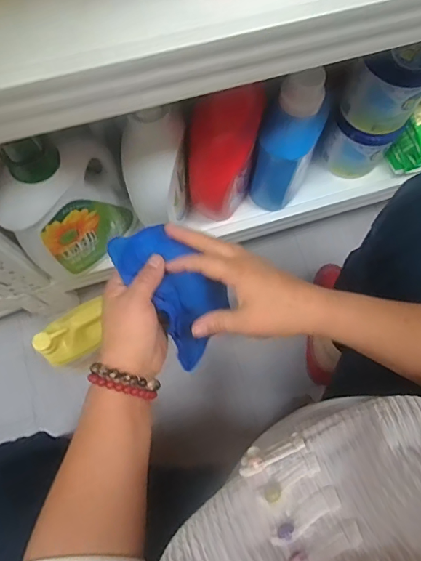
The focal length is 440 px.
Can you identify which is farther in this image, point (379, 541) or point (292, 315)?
point (292, 315)

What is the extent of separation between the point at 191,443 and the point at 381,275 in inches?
18.38

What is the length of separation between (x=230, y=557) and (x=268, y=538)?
0.027 m

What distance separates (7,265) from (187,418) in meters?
0.419

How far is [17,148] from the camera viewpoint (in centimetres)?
47.1

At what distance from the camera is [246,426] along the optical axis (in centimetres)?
85.8

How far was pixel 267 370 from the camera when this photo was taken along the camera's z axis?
2.899 feet

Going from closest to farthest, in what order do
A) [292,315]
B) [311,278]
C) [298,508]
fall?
1. [298,508]
2. [292,315]
3. [311,278]

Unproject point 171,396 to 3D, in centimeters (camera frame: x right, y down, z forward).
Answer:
(-7.1, 21.2, 82.0)

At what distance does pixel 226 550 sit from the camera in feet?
0.963

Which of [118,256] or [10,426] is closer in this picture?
[118,256]

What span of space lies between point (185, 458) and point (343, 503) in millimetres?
565

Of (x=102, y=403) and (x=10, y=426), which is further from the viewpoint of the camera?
(x=10, y=426)

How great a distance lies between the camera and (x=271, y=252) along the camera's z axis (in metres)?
0.923

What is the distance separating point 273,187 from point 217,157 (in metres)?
0.138

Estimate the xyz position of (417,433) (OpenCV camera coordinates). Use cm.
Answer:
(13.7, 10.1, 29.1)

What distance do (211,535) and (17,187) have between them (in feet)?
1.394

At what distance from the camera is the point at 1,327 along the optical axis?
0.884m

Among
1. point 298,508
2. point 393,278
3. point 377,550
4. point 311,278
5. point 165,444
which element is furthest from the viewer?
point 311,278

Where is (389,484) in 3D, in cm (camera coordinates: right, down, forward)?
(10.5, 11.9, 26.1)

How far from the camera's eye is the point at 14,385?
34.46 inches

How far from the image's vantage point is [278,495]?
1.018ft

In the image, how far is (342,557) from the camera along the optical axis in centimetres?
26.1
